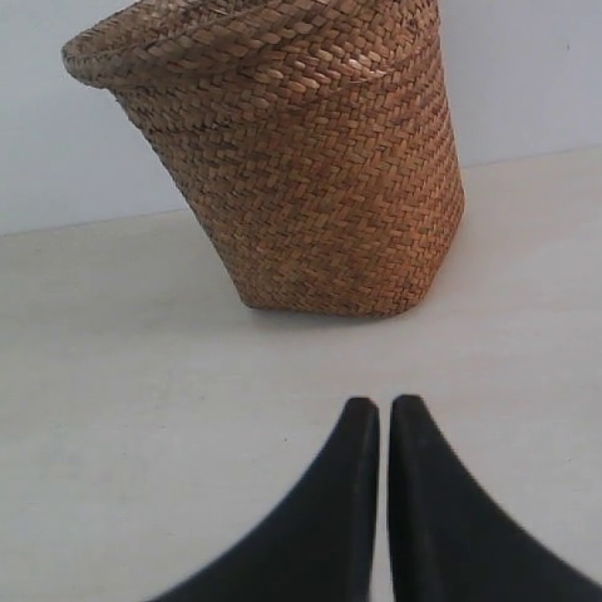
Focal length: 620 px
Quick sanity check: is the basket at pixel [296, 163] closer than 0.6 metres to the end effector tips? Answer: yes
